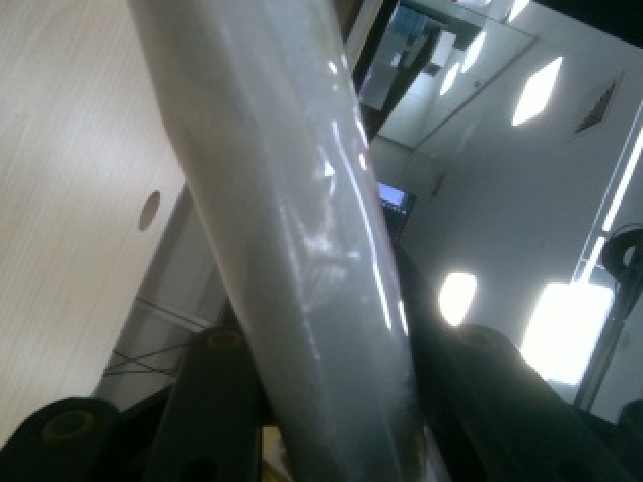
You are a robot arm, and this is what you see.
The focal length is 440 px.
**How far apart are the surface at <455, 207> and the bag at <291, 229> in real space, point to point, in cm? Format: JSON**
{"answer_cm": 449.3}

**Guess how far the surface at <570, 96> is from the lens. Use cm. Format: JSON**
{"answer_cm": 383.6}

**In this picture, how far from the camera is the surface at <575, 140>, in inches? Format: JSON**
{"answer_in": 141.7}

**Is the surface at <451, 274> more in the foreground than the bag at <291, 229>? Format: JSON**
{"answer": false}

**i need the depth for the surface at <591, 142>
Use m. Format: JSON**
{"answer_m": 3.468}

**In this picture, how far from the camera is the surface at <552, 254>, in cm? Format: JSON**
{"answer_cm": 336.9}

